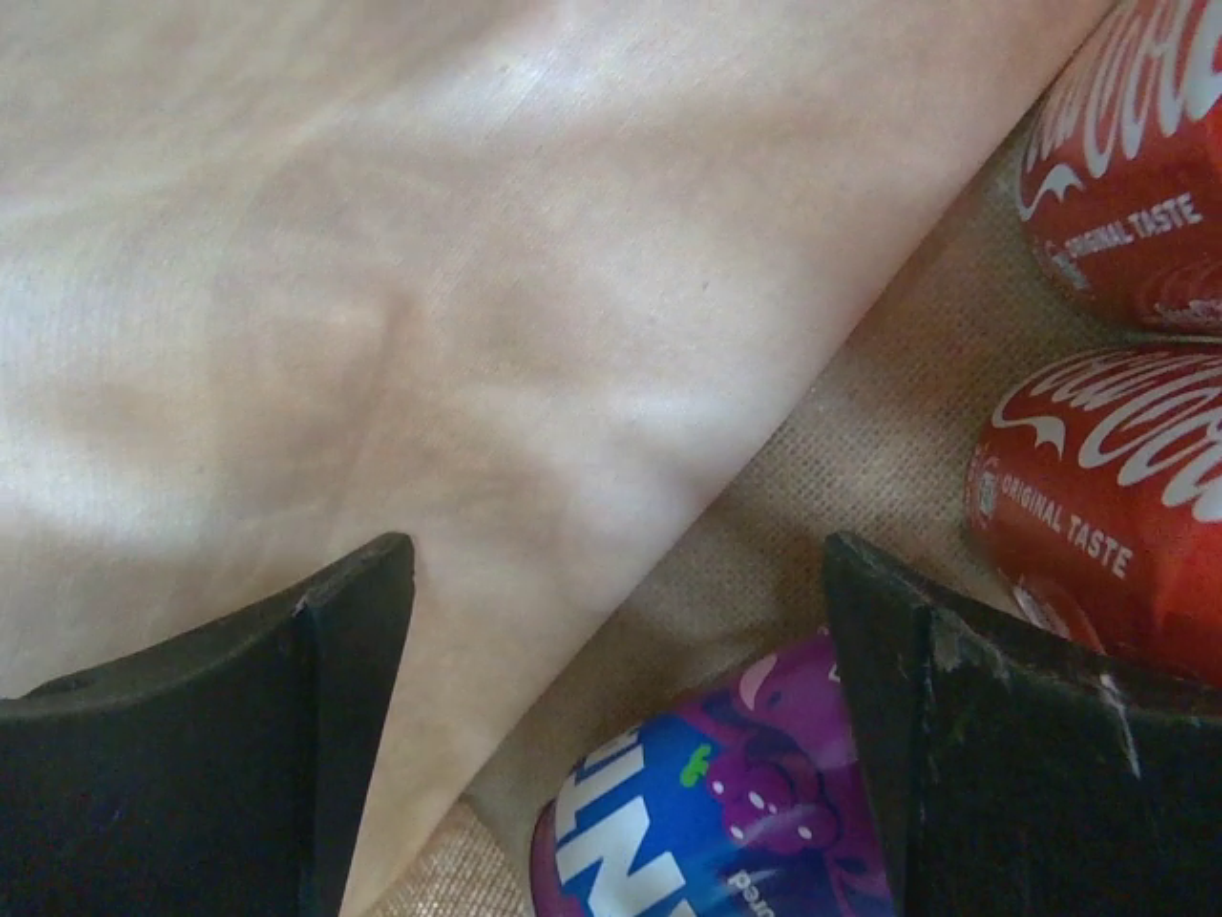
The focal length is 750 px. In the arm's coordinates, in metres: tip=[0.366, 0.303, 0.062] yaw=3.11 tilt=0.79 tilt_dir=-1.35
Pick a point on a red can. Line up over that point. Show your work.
Red can: pixel (1096, 463)
Spot straight below the gripper: (659, 510)
Error right in the image: about 0.078 m
Error up in the image: about 0.021 m
Image right, in the arm's axes = (cos(yaw), sin(yaw)) = (cos(3.11), sin(3.11)) = (-1.000, 0.032)
Image up, in the arm's axes = (-sin(yaw), cos(yaw)) = (-0.032, -1.000)
Move = error right * image right + error up * image up = 0.078 * (-1.000, 0.032) + 0.021 * (-0.032, -1.000) = (-0.079, -0.019) m
Goal = tip + move = (0.366, 0.303) + (-0.079, -0.019) = (0.287, 0.284) m
Distance to move = sqrt((-0.079)^2 + (-0.019)^2) = 0.081 m
Already lined up (within 0.02 m)? 0.081 >= 0.02, so no
